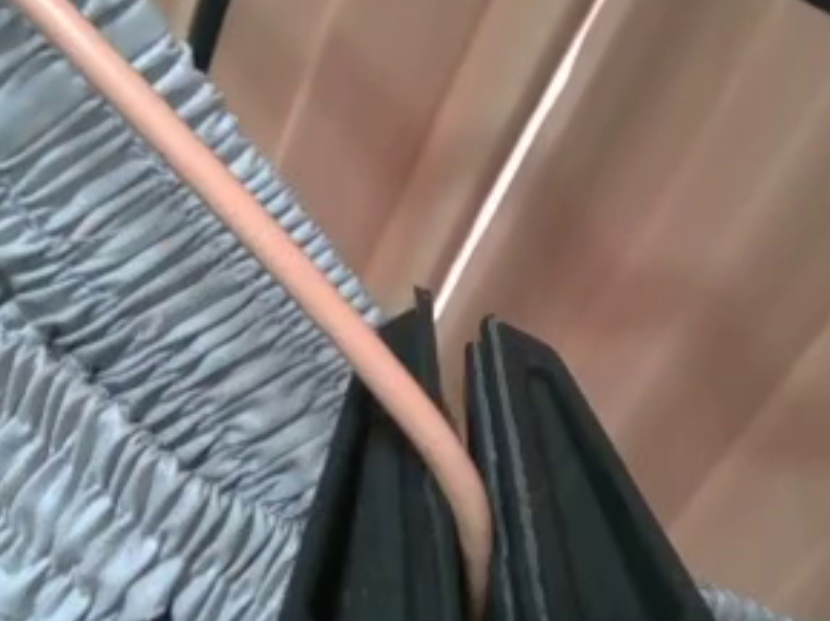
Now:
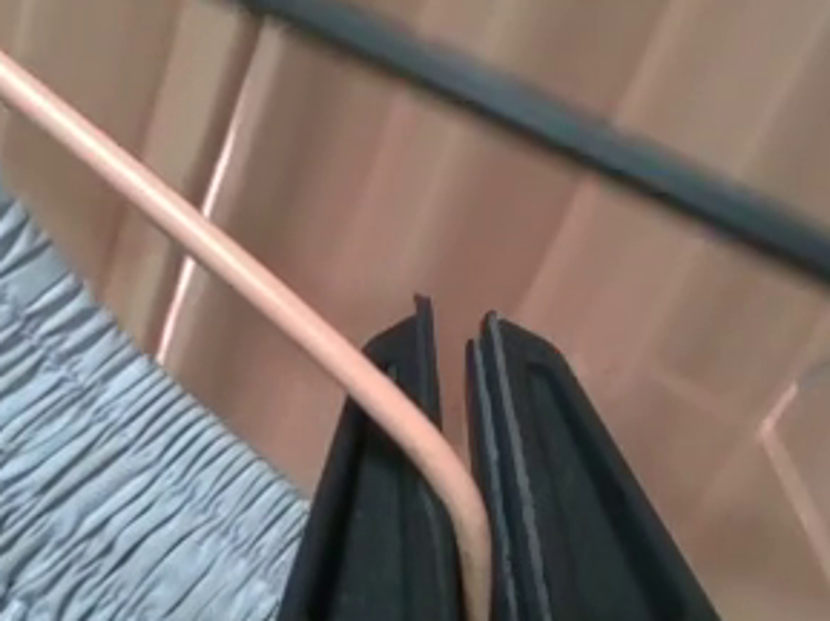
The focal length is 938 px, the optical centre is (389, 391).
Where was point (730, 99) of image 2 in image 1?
out of view
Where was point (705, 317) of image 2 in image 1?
out of view
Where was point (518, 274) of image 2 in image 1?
out of view
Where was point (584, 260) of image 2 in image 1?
out of view
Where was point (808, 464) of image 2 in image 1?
out of view
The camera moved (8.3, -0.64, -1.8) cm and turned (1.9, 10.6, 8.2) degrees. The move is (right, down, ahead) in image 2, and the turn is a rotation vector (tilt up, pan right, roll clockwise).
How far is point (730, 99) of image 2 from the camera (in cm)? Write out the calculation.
Match in image 1: out of view, so can't triangulate
Depth by eye ≈ 58.2 cm
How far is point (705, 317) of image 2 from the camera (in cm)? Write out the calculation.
Match in image 1: out of view, so can't triangulate
Depth by eye ≈ 65.2 cm
